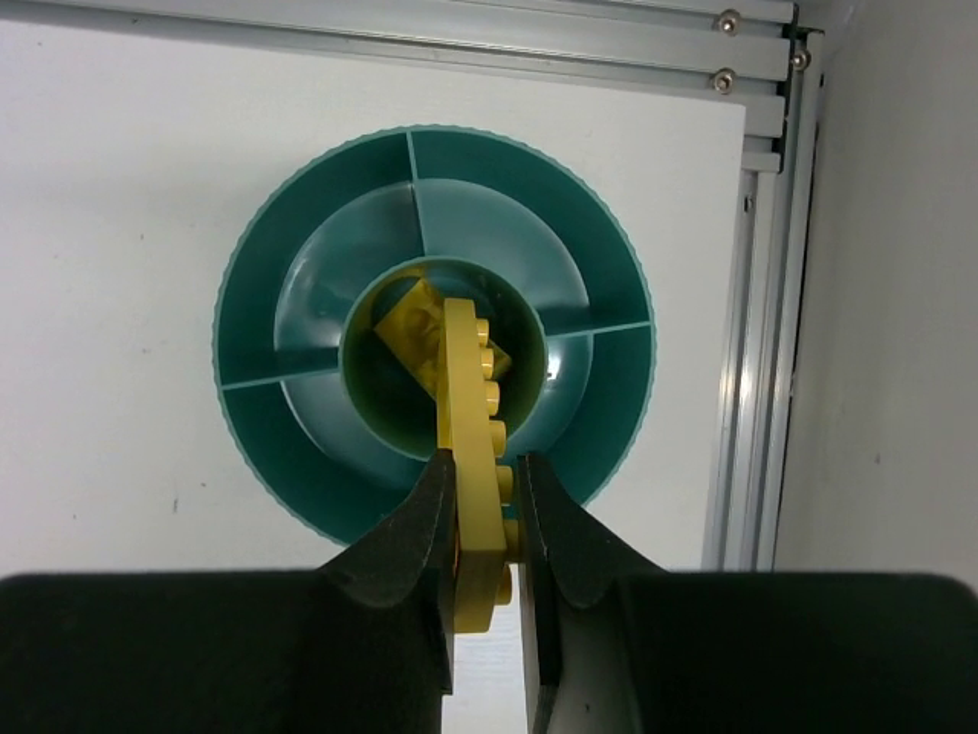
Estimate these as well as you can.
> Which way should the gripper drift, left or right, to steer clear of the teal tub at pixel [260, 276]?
Right
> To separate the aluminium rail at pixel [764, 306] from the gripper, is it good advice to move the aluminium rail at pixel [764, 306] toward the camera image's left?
No
